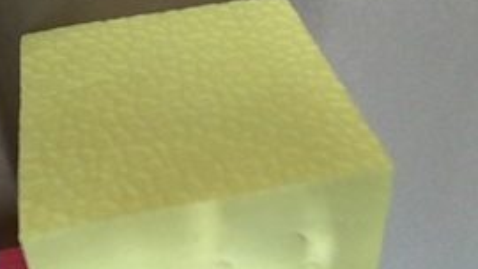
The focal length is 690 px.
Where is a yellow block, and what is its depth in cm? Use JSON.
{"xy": [204, 172], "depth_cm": 11.2}
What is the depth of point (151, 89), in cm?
13.1
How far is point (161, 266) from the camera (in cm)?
11.3
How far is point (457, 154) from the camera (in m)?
0.20
